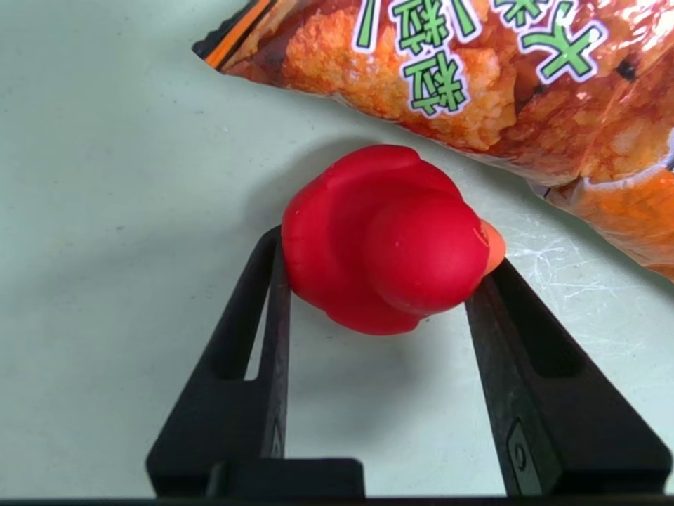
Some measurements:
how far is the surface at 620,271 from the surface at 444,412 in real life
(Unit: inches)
2.7 in
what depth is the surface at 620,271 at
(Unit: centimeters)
13.5 cm
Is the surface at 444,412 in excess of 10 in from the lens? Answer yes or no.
no
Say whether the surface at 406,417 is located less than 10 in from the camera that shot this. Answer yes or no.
yes
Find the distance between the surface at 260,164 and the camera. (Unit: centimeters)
12.6 cm
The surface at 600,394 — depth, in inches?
3.2 in
